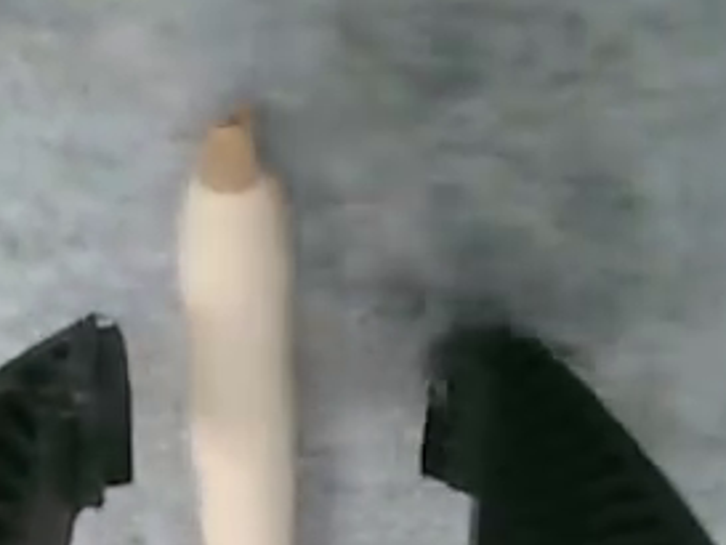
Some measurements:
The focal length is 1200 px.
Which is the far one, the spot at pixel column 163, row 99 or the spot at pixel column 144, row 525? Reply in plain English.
The spot at pixel column 144, row 525 is further.
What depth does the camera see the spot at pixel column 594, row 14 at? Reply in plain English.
It's about 0.091 metres away.
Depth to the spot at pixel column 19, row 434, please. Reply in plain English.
Its depth is about 0.108 metres.
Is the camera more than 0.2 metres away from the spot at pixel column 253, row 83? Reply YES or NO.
NO.
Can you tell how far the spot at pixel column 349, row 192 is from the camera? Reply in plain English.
Estimated at 0.107 metres.
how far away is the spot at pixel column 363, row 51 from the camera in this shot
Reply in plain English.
The camera is 0.097 metres from the spot at pixel column 363, row 51.
